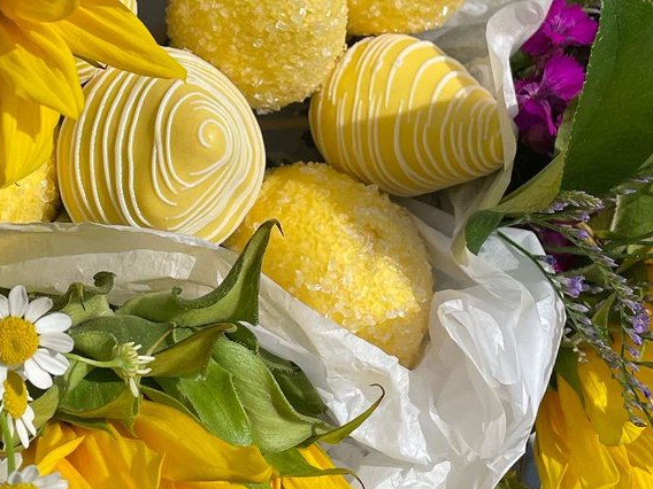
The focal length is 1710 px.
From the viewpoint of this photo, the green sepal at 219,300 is 12.1 inches away.
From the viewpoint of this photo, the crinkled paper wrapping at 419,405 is 13.7 inches away.
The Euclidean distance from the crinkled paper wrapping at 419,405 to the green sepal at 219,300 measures 2.5 inches.
